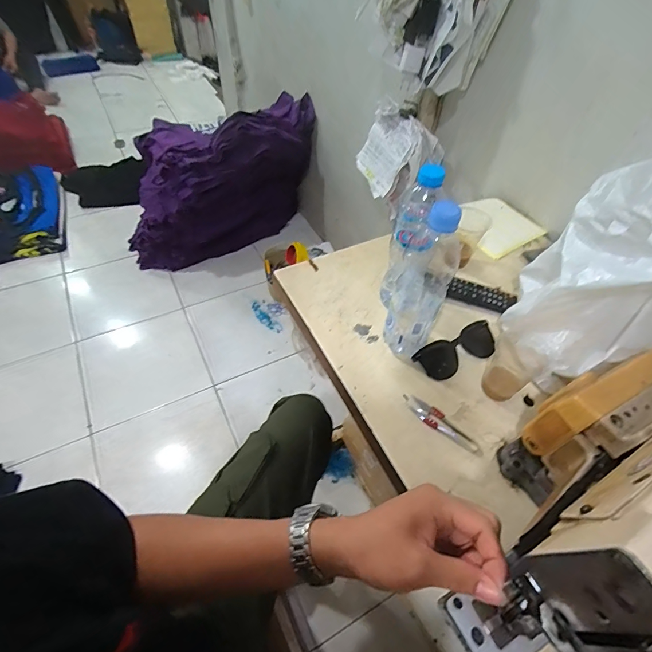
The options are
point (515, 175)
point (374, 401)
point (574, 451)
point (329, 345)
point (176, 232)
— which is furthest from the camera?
point (176, 232)

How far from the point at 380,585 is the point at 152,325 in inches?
53.18

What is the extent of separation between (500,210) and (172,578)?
85.2 cm

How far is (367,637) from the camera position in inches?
36.15

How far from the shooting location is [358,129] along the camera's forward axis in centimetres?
158.4

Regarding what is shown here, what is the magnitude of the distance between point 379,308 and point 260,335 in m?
0.892

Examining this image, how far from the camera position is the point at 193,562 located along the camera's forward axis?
0.352 m

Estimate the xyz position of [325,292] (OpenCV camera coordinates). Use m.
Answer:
(-0.001, -0.057, 0.643)

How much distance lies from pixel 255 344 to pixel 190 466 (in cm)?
46.7

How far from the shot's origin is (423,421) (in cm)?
50.9

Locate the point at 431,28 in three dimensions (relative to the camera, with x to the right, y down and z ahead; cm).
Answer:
(21.4, -60.1, 76.6)

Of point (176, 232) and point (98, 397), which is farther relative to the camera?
point (176, 232)

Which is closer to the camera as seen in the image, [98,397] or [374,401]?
[374,401]

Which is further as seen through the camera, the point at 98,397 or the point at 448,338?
the point at 98,397

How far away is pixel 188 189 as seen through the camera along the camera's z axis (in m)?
1.358

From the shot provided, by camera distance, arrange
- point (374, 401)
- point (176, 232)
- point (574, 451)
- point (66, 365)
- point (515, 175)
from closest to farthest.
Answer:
point (574, 451), point (374, 401), point (515, 175), point (66, 365), point (176, 232)

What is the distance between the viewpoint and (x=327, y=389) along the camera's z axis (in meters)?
1.324

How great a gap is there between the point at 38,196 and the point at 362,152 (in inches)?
55.72

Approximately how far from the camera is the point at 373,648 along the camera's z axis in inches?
35.42

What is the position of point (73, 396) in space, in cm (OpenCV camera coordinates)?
(-82.3, 22.8, 123.3)

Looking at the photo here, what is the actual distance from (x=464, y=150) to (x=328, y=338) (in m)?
0.637

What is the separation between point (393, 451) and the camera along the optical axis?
0.485 m

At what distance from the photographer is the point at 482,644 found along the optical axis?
0.282m
